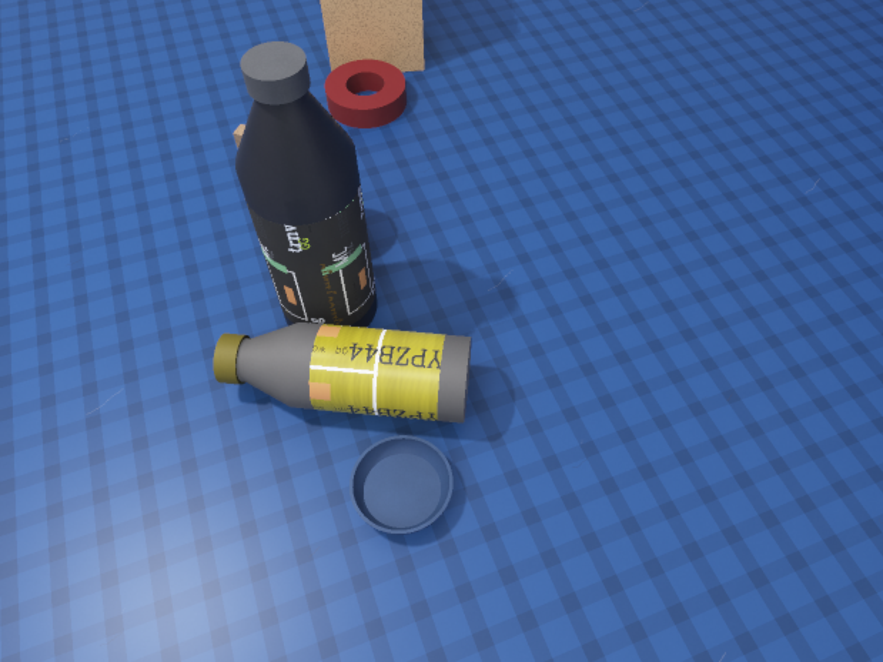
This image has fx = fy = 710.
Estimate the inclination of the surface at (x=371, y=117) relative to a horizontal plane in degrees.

roughly 90 degrees

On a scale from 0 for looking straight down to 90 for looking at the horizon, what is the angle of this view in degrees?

roughly 34 degrees

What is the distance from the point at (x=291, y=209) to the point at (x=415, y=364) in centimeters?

roughly 11 cm

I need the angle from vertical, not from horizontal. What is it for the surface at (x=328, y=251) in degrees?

roughly 0 degrees

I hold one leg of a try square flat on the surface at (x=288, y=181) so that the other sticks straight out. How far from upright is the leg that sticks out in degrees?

roughly 64 degrees

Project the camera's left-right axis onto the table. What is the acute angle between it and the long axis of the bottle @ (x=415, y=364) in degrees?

roughly 6 degrees

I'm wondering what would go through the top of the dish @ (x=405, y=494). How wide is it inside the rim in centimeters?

roughly 5 cm

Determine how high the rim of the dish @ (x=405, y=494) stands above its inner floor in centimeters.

roughly 1 cm

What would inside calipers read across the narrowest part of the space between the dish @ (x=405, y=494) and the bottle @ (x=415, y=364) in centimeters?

roughly 1 cm

